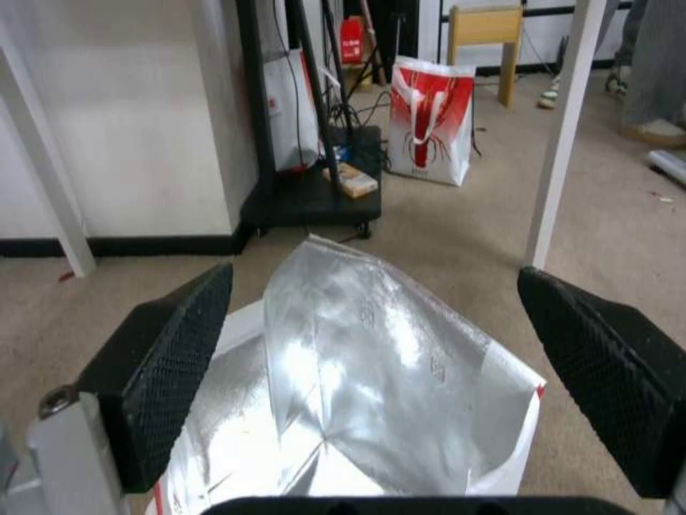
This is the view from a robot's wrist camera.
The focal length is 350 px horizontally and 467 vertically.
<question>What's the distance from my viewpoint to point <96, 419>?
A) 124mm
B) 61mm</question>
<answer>B</answer>
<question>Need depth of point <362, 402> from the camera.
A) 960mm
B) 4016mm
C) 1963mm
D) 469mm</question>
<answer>D</answer>
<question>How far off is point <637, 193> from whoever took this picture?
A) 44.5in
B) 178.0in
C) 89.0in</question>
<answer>A</answer>
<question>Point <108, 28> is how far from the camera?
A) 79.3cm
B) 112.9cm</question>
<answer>A</answer>
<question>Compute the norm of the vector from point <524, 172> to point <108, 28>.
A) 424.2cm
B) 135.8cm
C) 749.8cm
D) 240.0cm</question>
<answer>B</answer>
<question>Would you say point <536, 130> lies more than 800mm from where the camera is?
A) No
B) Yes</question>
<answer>B</answer>
